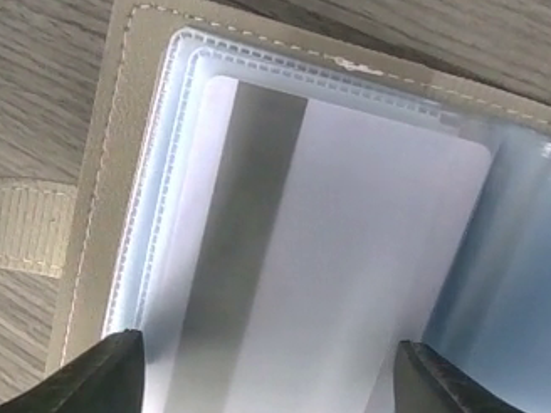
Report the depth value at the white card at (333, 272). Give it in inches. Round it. Roughly 6 inches.
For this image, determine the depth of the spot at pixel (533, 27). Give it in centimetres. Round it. Roughly 14 centimetres.
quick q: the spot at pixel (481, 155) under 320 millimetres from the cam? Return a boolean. True
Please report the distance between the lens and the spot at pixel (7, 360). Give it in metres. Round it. Roughly 0.22 metres.
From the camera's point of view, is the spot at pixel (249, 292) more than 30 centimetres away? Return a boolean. False
